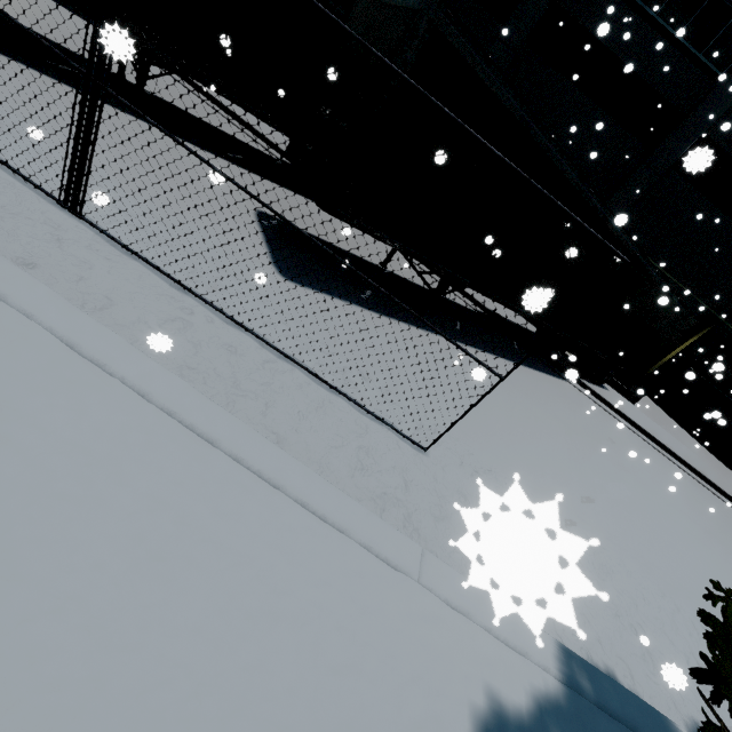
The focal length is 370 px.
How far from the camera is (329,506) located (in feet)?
10.1

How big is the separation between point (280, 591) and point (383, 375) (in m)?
3.81

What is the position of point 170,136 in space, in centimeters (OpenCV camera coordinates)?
(-191, -224, 358)

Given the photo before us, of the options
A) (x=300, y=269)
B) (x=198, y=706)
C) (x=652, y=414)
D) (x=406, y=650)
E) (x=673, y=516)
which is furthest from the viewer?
(x=652, y=414)

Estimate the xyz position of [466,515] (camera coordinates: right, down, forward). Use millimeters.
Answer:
(159, 238, 583)

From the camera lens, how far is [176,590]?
2.10m

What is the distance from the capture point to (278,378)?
13.6 ft

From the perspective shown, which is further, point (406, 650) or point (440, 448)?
point (440, 448)

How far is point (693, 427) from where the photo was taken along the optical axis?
2183cm

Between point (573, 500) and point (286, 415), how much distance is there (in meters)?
5.69

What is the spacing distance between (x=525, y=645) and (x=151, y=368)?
400cm

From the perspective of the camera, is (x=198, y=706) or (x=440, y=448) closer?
(x=198, y=706)

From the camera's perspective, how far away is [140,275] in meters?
4.08

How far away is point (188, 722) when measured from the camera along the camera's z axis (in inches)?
68.9

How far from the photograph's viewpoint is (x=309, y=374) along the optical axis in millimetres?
4547

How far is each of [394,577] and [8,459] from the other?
2713mm

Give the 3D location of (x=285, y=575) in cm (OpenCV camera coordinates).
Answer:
(-55, 144, 251)

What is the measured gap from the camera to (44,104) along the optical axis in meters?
5.87

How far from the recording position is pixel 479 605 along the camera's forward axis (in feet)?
10.6

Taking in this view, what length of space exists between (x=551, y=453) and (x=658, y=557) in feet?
8.39

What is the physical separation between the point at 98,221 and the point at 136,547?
3965mm

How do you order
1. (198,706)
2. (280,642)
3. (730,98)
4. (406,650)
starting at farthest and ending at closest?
(730,98)
(406,650)
(280,642)
(198,706)
